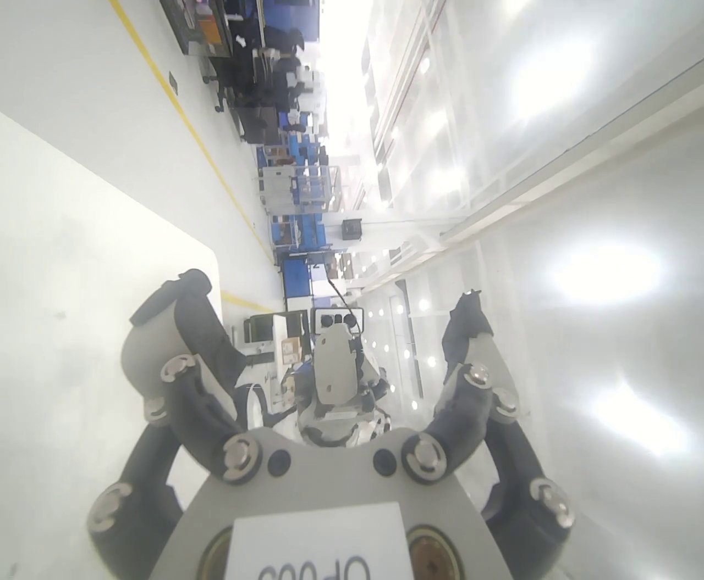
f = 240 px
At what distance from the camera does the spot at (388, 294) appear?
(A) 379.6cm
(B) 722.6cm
B

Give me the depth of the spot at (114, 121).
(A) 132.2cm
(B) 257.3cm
A

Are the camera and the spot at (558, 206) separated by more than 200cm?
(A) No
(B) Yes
B

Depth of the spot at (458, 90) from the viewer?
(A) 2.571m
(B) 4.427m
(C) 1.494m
B

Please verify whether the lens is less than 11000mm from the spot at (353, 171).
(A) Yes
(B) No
A

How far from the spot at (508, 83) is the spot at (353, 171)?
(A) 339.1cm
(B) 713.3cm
A

